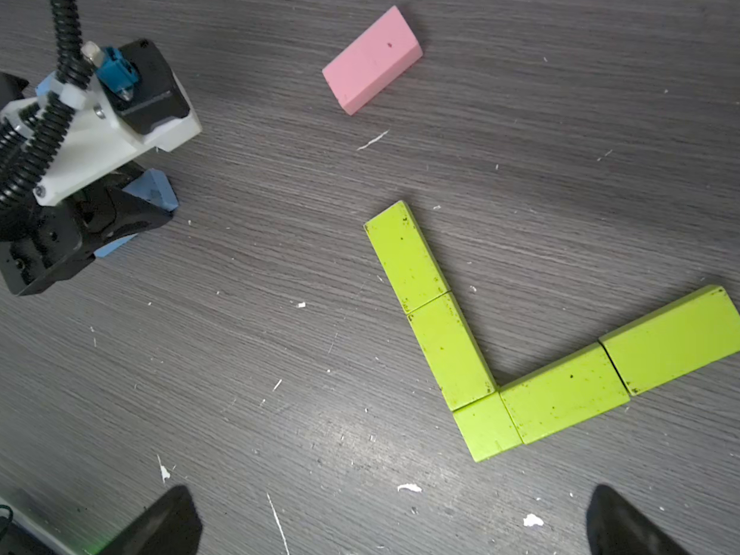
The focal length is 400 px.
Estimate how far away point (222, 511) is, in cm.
30.8
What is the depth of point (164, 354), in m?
0.328
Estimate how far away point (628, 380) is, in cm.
20.8
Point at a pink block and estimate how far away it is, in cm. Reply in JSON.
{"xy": [384, 52], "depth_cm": 25.0}
